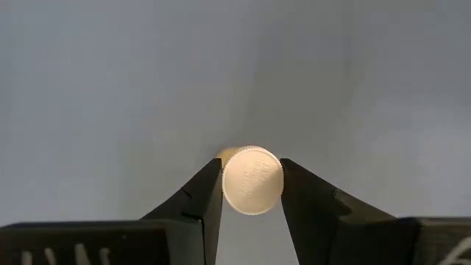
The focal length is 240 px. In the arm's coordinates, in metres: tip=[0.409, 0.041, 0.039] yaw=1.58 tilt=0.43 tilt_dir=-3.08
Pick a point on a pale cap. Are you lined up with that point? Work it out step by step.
Pale cap: pixel (252, 180)
Going straight down, the gripper lands at: (256, 171)
Gap right in the picture ≈ -0.003 m
Gap up in the picture ≈ -0.002 m
Picture right, in the arm's axes = (cos(yaw), sin(yaw)) = (cos(1.58), sin(1.58)) = (-0.009, 1.000)
Picture up, in the arm's axes = (-sin(yaw), cos(yaw)) = (-1.000, -0.009)
Move = gap right * picture right + gap up * picture up = -0.003 * (-0.009, 1.000) + (-0.002) * (-1.000, -0.009) = (0.002, -0.003) m
New position = tip + move = (0.409, 0.041) + (0.002, -0.003) = (0.411, 0.038) m
Length of the move = sqrt(0.002^2 + (-0.003)^2) = 0.004 m
Lined up (within 0.02 m)? 0.004 < 0.02, so yes
